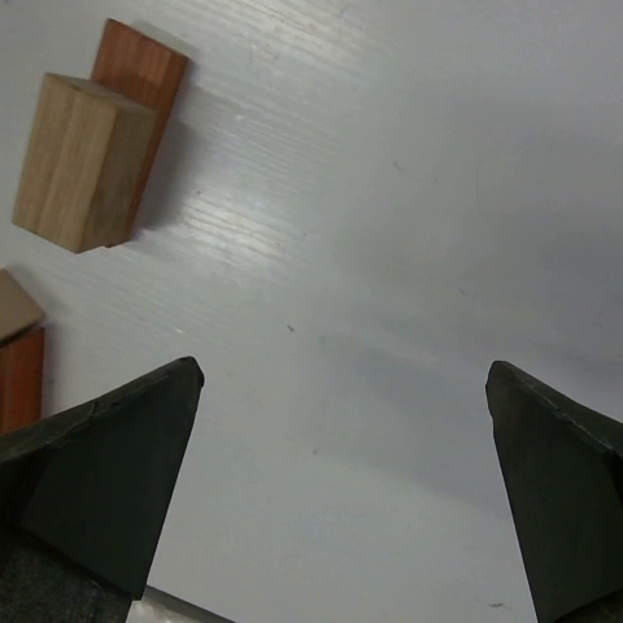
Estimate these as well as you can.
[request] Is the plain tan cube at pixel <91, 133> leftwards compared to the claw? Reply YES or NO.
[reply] YES.
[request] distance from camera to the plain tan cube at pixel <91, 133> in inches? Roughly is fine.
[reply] 7 inches.
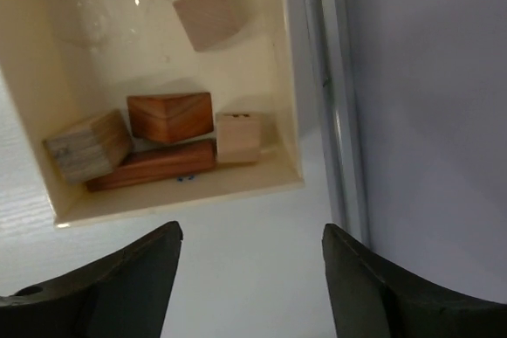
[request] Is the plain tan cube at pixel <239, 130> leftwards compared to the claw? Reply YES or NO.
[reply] YES.
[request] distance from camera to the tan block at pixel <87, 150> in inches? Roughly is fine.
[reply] 8 inches.
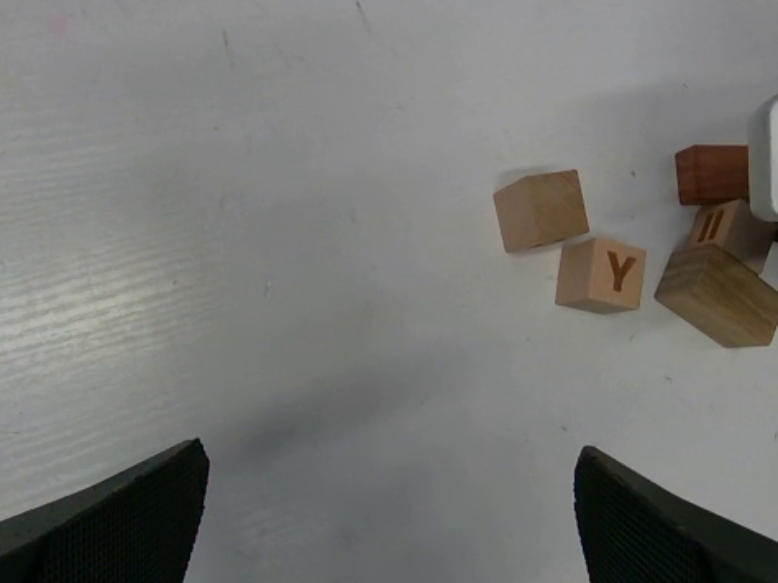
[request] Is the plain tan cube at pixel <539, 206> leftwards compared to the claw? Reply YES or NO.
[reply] NO.
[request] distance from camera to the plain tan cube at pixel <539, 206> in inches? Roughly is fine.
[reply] 11 inches.
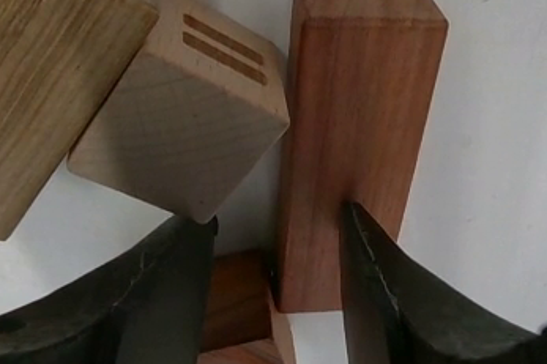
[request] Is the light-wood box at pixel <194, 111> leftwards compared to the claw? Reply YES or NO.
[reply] YES.
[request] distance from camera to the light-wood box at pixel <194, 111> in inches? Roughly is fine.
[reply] 4 inches.
